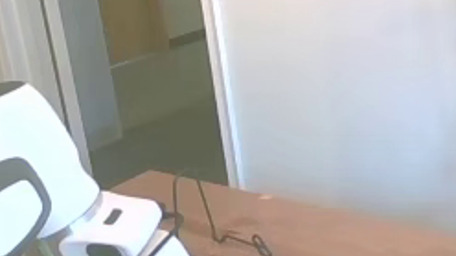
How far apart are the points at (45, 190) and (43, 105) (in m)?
0.076
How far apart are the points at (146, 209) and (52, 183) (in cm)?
8.8
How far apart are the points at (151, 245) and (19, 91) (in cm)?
17.8
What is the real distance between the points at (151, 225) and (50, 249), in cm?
9.0
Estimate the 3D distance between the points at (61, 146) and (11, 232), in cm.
9.3
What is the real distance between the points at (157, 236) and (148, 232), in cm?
1.8
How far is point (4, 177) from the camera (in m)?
0.568
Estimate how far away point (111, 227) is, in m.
0.640
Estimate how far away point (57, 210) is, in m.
0.628
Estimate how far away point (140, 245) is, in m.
0.631
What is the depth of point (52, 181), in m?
0.621
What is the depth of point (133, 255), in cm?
62.3
